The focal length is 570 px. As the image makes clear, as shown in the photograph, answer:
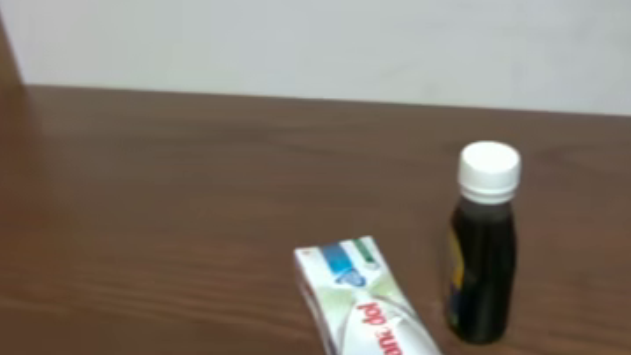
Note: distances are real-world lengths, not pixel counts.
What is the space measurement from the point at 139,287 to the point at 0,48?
0.432m

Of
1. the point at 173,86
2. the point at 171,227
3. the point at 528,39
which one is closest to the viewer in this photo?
the point at 171,227

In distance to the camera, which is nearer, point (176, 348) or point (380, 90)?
point (176, 348)

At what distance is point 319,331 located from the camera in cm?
33.3

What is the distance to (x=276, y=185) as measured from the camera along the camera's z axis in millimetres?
483

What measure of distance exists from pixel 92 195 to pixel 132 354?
19.3 centimetres

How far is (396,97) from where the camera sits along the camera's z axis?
59.7 centimetres

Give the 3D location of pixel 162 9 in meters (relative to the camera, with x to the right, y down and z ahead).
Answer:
(-0.153, -0.171, 0.609)

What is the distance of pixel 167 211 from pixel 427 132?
250 mm

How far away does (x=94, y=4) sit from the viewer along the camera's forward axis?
2.052ft

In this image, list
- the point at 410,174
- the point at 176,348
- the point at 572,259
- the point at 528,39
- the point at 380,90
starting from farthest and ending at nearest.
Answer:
the point at 380,90, the point at 528,39, the point at 410,174, the point at 572,259, the point at 176,348

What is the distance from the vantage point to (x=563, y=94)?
551 mm

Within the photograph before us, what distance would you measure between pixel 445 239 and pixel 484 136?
17.5 centimetres

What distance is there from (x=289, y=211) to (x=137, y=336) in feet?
0.488

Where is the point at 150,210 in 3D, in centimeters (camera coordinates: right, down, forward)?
(-12.6, 2.6, 46.0)

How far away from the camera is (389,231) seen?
414mm

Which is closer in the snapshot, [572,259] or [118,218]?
[572,259]

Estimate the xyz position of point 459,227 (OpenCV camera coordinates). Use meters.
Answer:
(0.075, 0.026, 0.288)

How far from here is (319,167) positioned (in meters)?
0.502

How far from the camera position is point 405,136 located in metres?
0.547

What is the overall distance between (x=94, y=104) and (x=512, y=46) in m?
0.447

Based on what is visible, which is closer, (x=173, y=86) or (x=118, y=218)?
(x=118, y=218)

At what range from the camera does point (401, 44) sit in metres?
0.565
